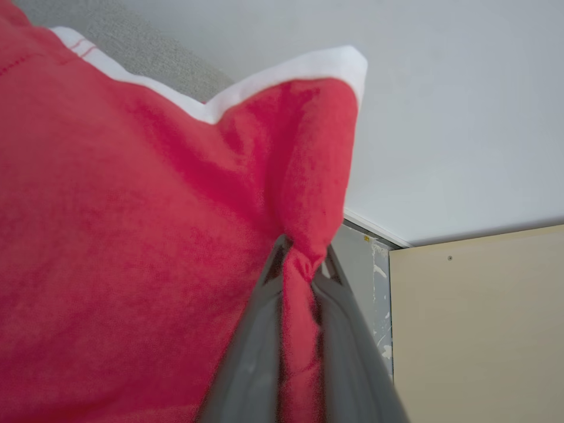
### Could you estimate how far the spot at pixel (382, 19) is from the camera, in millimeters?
roughly 314 millimeters

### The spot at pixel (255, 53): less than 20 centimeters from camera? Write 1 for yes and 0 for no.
0

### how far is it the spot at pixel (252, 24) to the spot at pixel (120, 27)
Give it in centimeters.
roughly 17.2 centimeters

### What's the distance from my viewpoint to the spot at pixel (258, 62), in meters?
roughly 0.389 meters

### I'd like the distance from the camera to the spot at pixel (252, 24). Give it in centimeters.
roughly 34.0 centimeters

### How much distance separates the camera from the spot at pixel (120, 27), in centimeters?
roughly 21.4 centimeters

